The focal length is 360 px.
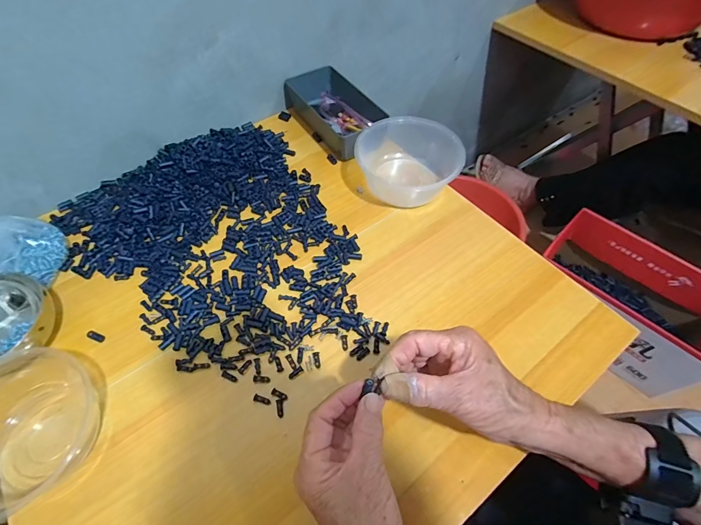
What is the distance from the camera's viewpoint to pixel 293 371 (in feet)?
1.23

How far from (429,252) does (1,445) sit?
1.619 ft

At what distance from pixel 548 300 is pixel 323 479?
1.074 feet

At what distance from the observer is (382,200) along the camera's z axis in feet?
1.66

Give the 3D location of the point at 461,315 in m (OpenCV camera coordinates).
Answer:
(0.127, 0.061, 0.417)

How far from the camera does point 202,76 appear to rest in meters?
0.51

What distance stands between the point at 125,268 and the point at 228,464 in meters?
0.27

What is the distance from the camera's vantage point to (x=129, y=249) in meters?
0.45

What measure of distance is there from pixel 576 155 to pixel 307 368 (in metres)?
1.18

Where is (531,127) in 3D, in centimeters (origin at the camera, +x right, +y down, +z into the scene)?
(65.0, -48.5, 131.6)

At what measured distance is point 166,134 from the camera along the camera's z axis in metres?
0.53

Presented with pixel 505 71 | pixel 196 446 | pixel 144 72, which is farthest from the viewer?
pixel 505 71

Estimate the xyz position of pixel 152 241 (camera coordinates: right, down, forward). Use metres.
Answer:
(-0.257, -0.027, 0.455)

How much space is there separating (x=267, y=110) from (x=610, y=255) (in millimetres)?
873

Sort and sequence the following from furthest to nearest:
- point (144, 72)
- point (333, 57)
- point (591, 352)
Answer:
point (333, 57) → point (144, 72) → point (591, 352)

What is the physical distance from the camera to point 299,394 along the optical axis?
1.191ft

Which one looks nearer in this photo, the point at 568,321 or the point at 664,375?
the point at 568,321

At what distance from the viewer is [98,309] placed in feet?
1.35

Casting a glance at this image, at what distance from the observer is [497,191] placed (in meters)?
1.03

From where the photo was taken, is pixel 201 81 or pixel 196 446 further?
pixel 201 81

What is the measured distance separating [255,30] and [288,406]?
499 mm

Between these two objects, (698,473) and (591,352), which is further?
(591,352)

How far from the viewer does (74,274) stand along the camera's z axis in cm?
43.5
